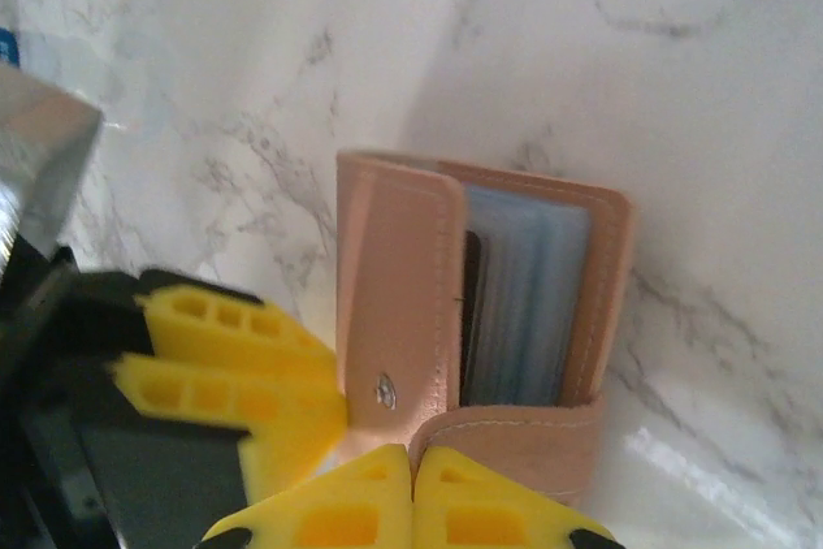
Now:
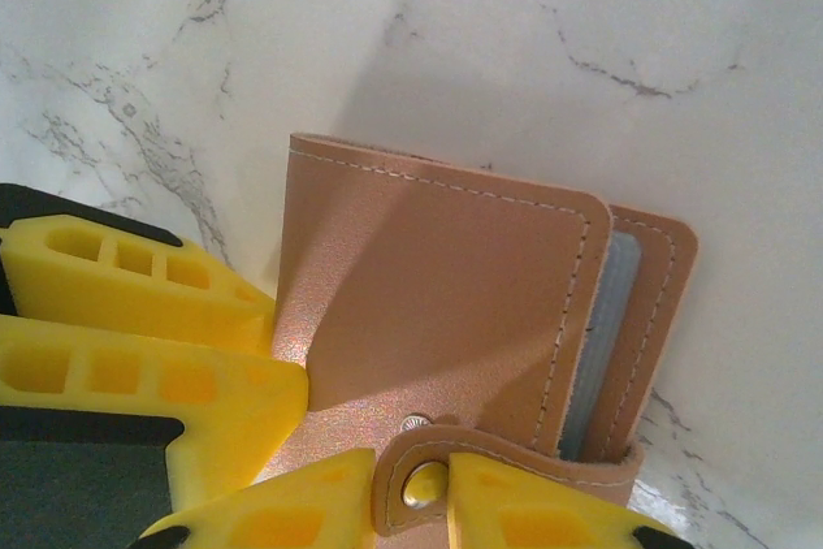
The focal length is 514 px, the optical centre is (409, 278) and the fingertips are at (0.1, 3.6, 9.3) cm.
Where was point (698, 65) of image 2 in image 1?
out of view
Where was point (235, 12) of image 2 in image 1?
[339, 49]
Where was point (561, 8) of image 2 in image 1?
out of view
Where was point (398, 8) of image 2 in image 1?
[461, 14]
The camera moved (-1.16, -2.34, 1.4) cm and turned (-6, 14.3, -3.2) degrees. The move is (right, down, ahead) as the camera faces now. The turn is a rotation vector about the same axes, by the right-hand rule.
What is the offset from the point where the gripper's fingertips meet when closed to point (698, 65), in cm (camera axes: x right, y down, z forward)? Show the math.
Same point in image 1: out of view, so can't triangulate
Estimated depth ≈ 8.4 cm
Right of the camera = (x − centre x) × depth / focal length = (698 − 409) × 8.4 / 514 = 4.7 cm
Down from the camera = (y − centre y) × depth / focal length = (65 − 278) × 8.4 / 514 = -3.5 cm
Offset = (right, down, depth) − fingertips = (4.7, -3.5, 8.4) − (0.1, 3.6, 9.3) = (4.6, -7.1, -0.9) cm
Between the fingers? no
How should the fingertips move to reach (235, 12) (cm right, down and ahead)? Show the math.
Same point in image 1: (339, 49)
Lens distortion: small
Corrected for the turn = (339, 49) rotated by (6, -14.3, 3.2) degrees = (209, -46)
Shift in y = -46 − 12 = -58 px
Pixels from centre = -46 − 278 = -324 px
Depth = (focal length × move down − pixels from centre × move ahead) / shift = (514 × (-2.34) − (-324) × 1.4) / (-58) = (-1202.76 − (-453.6)) / (-58) = -749.16 / (-58) = 12.9 cm
Right of the camera = (x − centre x) × depth / focal length = (235 − 409) × 12.9 / 514 = -4.4 cm
Down from the camera = (y − centre y) × depth / focal length = (12 − 278) × 12.9 / 514 = -6.7 cm
Offset = (right, down, depth) − fingertips = (-4.4, -6.7, 12.9) − (0.1, 3.6, 9.3) = (-4.5, -10.3, 3.6) cm
Between the fingers? no
